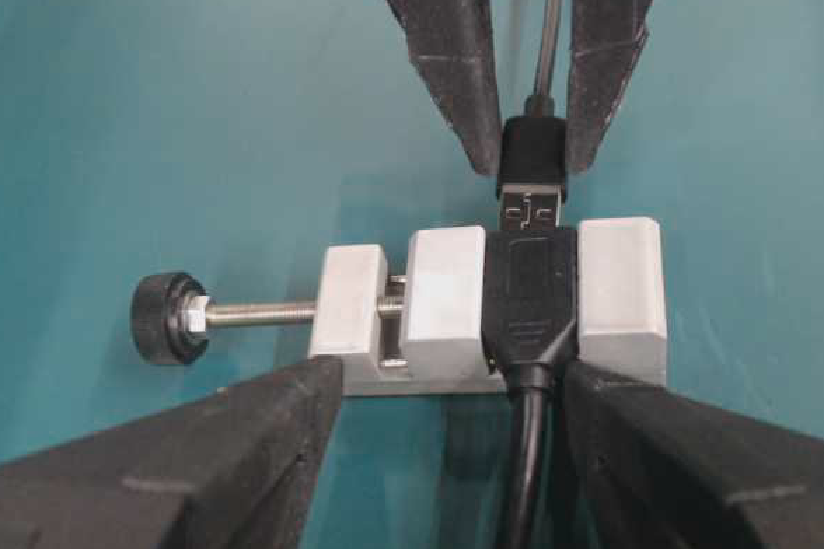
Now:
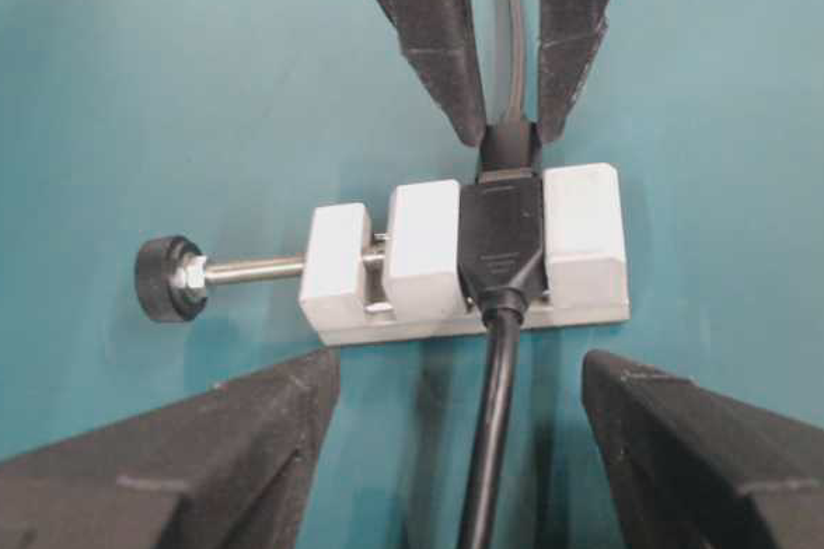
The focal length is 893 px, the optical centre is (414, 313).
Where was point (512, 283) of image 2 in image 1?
moved
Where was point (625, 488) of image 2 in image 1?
on the gripper
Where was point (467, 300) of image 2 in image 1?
moved
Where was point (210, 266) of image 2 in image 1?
moved
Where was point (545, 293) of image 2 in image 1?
moved
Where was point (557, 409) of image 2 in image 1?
hidden
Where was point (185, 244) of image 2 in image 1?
moved
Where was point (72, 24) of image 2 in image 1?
out of view
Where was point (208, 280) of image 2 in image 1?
moved
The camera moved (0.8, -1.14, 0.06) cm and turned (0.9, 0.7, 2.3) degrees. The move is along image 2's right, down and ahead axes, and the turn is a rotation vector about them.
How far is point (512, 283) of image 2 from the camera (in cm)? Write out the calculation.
In image 1: it moved, so can't triangulate
Estimated depth ≈ 15.4 cm
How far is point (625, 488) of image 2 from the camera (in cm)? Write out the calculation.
In image 1: it moves with the camera, so can't triangulate
Estimated depth ≈ 13.6 cm
